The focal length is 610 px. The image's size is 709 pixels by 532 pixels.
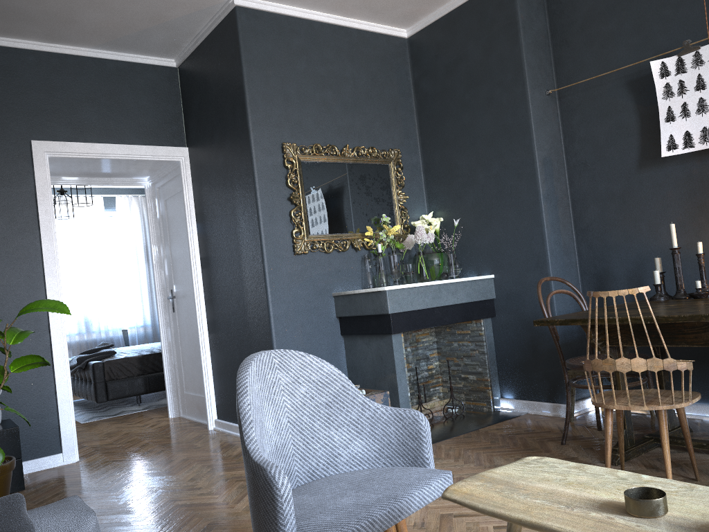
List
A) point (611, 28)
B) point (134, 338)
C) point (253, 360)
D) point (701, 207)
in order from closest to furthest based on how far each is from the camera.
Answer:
1. point (253, 360)
2. point (701, 207)
3. point (611, 28)
4. point (134, 338)

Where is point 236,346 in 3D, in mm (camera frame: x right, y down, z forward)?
(-866, 520, 4505)

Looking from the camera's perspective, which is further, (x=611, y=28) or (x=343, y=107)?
(x=343, y=107)

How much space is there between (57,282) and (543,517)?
161 inches

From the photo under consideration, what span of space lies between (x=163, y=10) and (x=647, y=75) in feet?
10.3

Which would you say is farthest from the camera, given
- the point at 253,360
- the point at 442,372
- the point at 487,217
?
the point at 442,372

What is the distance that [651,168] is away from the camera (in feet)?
12.2

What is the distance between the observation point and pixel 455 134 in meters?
4.61

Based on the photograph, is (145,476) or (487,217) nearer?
(145,476)

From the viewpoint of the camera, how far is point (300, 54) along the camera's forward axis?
172 inches

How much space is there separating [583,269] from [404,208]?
1385 mm

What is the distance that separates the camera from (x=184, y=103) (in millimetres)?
4957

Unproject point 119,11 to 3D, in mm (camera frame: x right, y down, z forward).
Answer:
(-1569, -1764, 4099)

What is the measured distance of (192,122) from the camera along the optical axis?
4860 millimetres

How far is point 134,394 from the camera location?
6.27 metres

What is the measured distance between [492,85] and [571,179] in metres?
0.85

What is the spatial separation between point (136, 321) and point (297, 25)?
599 centimetres

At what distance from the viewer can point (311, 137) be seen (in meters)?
4.35

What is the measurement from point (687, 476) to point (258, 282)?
269 cm

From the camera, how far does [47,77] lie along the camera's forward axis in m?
4.44

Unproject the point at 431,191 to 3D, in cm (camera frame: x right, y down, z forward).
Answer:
(61, -67, 487)

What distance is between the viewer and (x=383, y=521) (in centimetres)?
155

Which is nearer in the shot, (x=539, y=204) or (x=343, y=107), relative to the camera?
(x=539, y=204)
